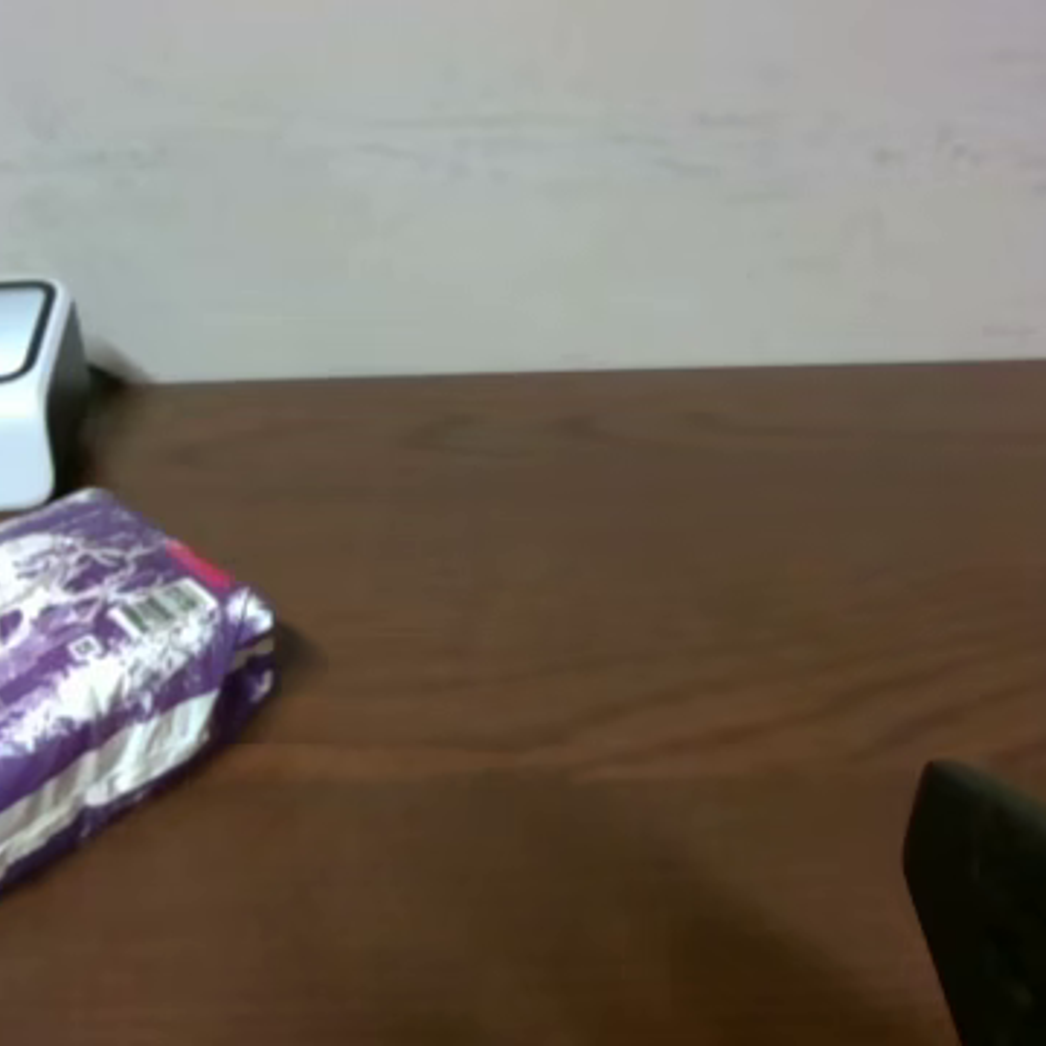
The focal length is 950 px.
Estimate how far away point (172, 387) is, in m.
0.606
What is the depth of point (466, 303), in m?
0.588
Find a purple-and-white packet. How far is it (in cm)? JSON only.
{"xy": [30, 666], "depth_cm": 28.1}
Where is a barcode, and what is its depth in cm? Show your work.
Location: (172, 599)
Endpoints: (122, 624), (202, 590)
Size in pixels = √((202 − 122)² + (624 − 590)²) = 87 px
True size ≈ 2.8 cm
Distance = focal length × true size / size in pixels = 950 × 2.8 / 87 = 30.6 cm
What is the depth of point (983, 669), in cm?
35.4
